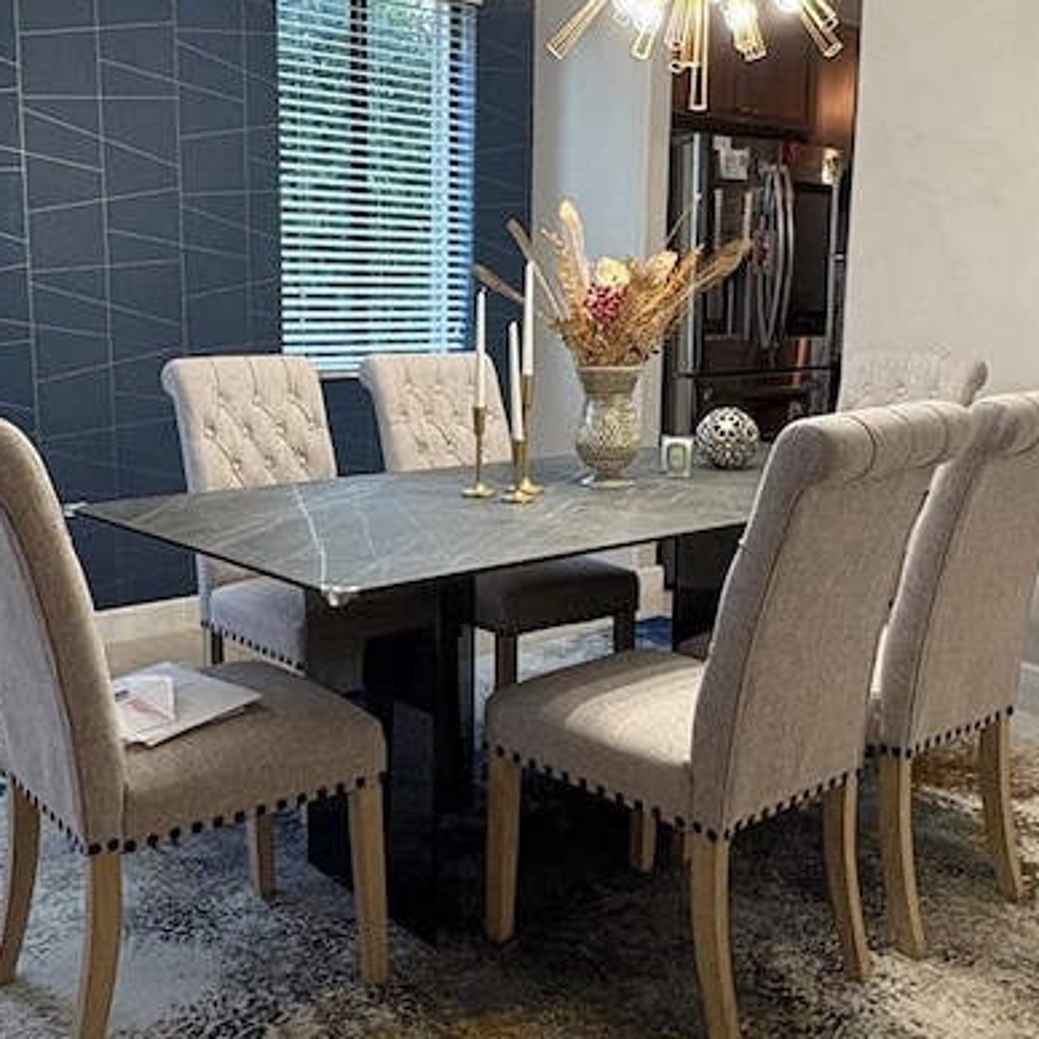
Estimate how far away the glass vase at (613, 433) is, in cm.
291.1
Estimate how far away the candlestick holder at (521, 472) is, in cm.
270.6
